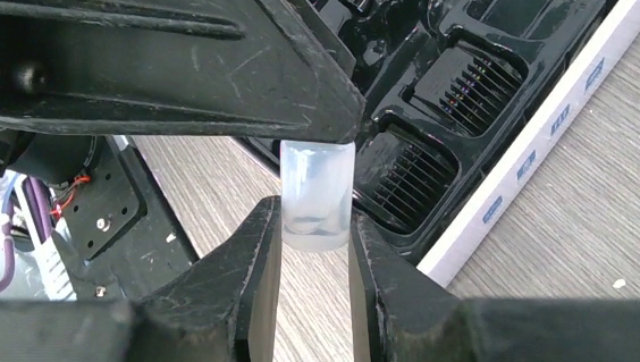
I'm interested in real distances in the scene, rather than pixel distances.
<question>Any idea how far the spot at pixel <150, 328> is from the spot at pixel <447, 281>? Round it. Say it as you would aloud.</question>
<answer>twenty-five centimetres</answer>
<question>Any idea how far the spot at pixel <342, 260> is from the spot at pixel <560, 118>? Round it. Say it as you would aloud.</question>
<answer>fifteen centimetres</answer>
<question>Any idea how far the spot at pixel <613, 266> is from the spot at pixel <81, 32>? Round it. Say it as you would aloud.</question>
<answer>twenty-six centimetres</answer>
